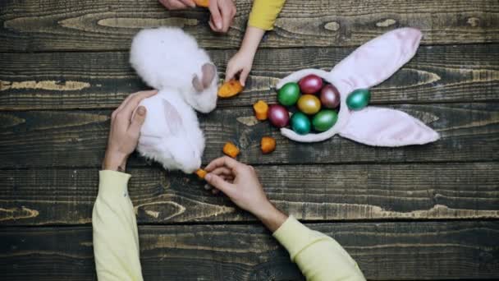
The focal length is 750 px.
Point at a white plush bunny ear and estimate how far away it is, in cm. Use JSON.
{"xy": [386, 128], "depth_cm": 135.6}
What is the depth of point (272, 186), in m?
1.377
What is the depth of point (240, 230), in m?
1.377
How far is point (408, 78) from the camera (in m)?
1.381
